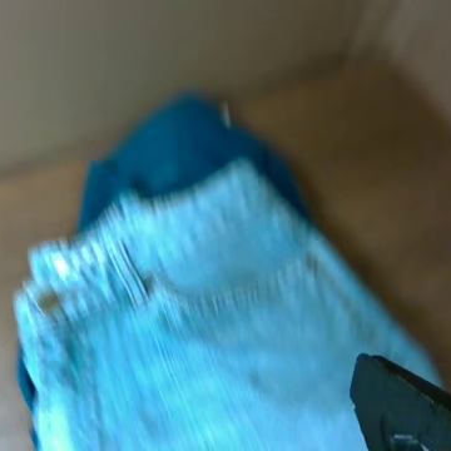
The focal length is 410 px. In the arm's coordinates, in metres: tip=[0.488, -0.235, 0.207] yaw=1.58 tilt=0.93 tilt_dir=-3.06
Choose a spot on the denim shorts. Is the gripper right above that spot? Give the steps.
Denim shorts: pixel (201, 318)
Where the gripper would land: (203, 419)
Error right in the image ≈ 0.000 m
Error up in the image ≈ 0.065 m
Image right, in the arm's axes = (cos(yaw), sin(yaw)) = (cos(1.58), sin(1.58)) = (-0.009, 1.000)
Image up, in the arm's axes = (-sin(yaw), cos(yaw)) = (-1.000, -0.009)
Move = error right * image right + error up * image up = 0.000 * (-0.009, 1.000) + 0.065 * (-1.000, -0.009) = (-0.065, -0.001) m
Goal = tip + move = (0.488, -0.235) + (-0.065, -0.001) = (0.423, -0.236) m
Length of the move = sqrt((-0.065)^2 + (-0.001)^2) = 0.065 m
Lined up (within 0.02 m)? 0.065 >= 0.02, so no
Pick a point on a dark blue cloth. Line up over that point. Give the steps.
Dark blue cloth: pixel (182, 144)
Where the gripper would land: (203, 419)
Error right in the image ≈ -0.012 m
Error up in the image ≈ 0.215 m
Image right, in the arm's axes = (cos(yaw), sin(yaw)) = (cos(1.58), sin(1.58)) = (-0.009, 1.000)
Image up, in the arm's axes = (-sin(yaw), cos(yaw)) = (-1.000, -0.009)
Move = error right * image right + error up * image up = -0.012 * (-0.009, 1.000) + 0.215 * (-1.000, -0.009) = (-0.215, -0.014) m
Goal = tip + move = (0.488, -0.235) + (-0.215, -0.014) = (0.273, -0.249) m
Length of the move = sqrt((-0.215)^2 + (-0.014)^2) = 0.215 m
Lined up to begin with (within 0.02 m)? 0.215 >= 0.02, so no
